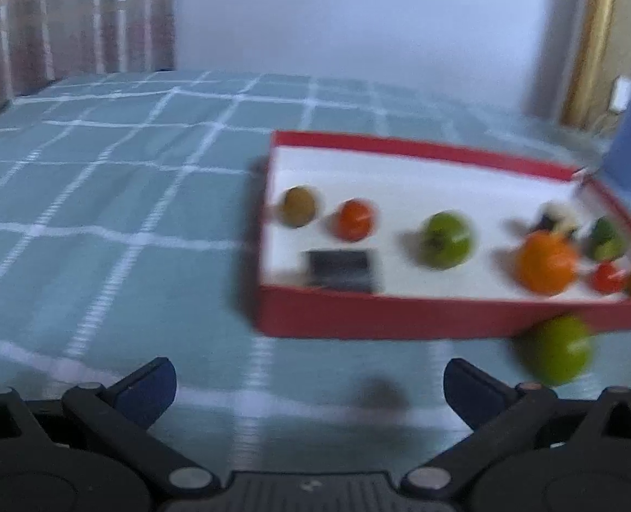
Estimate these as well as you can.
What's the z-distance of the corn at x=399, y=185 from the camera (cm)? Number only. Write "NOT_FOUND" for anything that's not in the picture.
NOT_FOUND
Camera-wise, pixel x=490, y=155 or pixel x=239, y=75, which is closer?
pixel x=490, y=155
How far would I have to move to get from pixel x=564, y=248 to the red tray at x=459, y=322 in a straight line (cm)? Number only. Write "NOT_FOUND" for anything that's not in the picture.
10.2
